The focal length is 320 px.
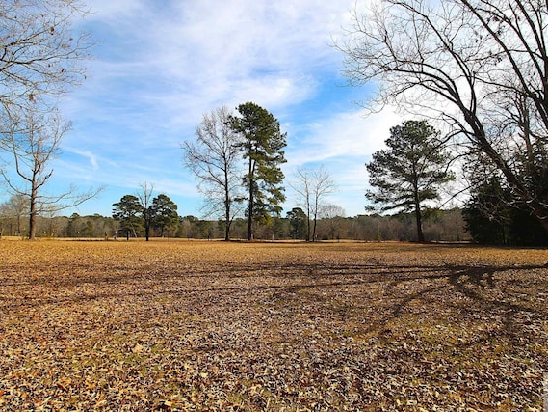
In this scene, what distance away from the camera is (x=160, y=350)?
3824mm

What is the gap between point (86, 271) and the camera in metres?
9.19

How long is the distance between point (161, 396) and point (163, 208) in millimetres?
47315

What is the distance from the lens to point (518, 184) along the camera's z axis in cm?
882

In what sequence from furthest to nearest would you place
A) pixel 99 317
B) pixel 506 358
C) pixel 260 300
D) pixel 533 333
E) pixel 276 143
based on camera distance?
pixel 276 143 → pixel 260 300 → pixel 99 317 → pixel 533 333 → pixel 506 358

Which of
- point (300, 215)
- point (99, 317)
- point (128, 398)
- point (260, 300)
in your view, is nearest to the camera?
point (128, 398)

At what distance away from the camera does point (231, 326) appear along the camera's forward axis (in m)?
4.66

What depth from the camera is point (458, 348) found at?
3.72 m

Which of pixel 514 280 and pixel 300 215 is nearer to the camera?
pixel 514 280

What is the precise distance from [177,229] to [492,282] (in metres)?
48.4

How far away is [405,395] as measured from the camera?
9.34 feet

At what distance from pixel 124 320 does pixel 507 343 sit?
17.0 feet

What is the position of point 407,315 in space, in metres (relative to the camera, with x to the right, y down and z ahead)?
(2.10, 1.72, 5.02)

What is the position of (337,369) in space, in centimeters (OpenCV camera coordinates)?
(66, 169, 333)

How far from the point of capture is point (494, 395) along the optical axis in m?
2.81

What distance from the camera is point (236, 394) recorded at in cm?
294

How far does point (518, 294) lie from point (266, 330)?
200 inches

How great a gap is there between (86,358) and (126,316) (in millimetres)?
1529

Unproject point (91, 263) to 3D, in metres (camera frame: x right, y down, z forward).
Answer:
(-5.97, 1.90, 10.70)

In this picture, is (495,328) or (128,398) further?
(495,328)

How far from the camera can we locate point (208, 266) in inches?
415

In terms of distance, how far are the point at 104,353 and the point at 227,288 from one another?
3586mm

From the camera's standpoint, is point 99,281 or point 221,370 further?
point 99,281
